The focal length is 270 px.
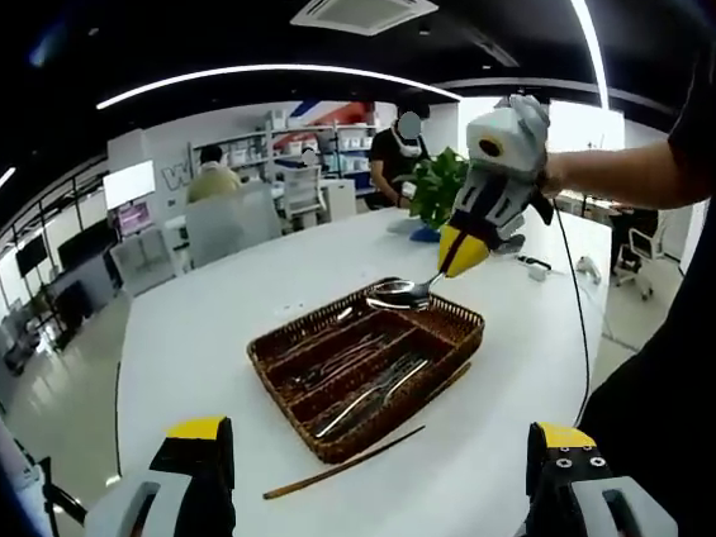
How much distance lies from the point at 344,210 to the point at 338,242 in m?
2.360

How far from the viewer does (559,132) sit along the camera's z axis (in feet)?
10.657

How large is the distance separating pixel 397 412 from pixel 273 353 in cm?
25.1

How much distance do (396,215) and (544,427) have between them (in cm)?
131.0

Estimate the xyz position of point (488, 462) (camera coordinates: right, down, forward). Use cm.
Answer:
(15.5, 23.5, 23.2)

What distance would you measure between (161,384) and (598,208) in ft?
11.459

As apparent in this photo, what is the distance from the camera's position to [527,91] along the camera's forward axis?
3.407 m

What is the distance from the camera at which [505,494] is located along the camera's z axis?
0.610ft

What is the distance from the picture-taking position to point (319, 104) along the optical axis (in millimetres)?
4578

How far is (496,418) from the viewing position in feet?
0.952

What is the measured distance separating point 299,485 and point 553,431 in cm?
29.7

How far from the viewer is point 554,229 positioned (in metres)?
1.067

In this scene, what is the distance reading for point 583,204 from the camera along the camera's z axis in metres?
2.065

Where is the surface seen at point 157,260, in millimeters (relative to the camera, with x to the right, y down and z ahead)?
(-1425, -98, 1506)

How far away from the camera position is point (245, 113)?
3.943m

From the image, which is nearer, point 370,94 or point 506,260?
point 506,260

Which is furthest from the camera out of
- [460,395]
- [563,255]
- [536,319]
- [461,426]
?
[563,255]

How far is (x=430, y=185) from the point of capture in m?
0.803

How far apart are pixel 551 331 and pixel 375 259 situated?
550 millimetres

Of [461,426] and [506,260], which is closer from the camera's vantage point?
[461,426]

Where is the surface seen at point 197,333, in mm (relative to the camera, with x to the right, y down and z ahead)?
(-389, 144, 542)

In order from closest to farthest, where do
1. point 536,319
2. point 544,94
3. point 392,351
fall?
point 392,351
point 536,319
point 544,94

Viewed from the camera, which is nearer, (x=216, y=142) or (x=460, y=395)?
(x=460, y=395)
